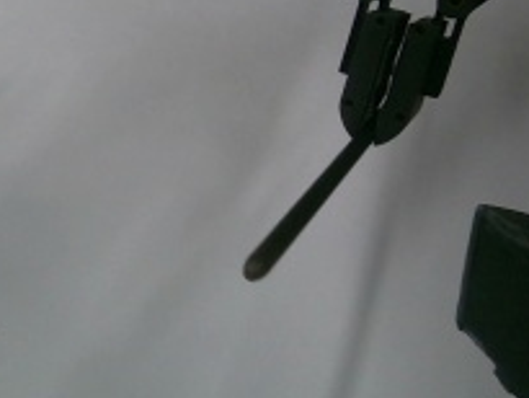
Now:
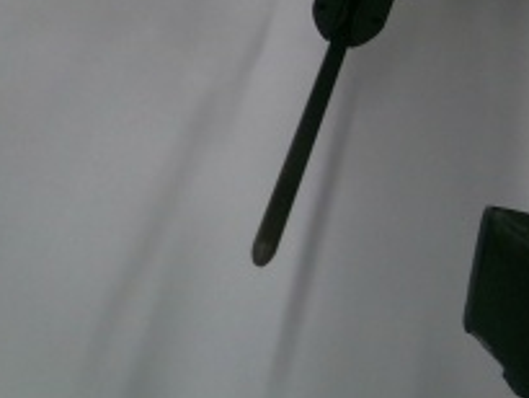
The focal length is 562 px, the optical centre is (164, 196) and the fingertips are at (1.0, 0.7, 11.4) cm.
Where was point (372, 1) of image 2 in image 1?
[396, 99]
